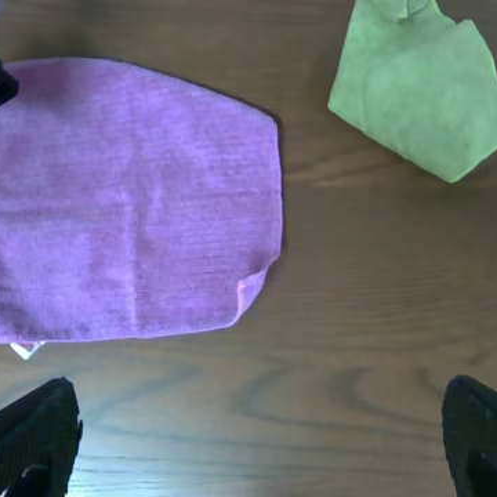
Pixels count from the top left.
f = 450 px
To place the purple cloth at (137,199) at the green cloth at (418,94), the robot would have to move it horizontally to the right in the image.
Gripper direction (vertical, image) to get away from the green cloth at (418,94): down.
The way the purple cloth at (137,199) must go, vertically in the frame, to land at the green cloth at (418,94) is up.
